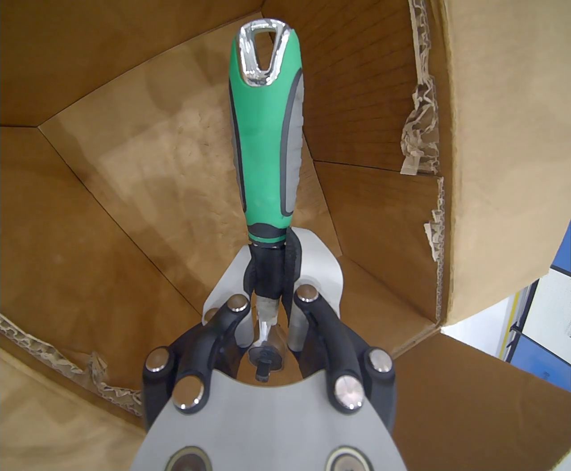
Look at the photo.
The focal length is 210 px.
Check whether the distance from the camera to point (281, 457) is below 2.5 centimetres.
Nope.
Check whether the distance from the camera to point (381, 443) is below 14 centimetres.
Yep.
Check whether the distance from the camera to point (225, 391) is below 3 centimetres.
Nope.
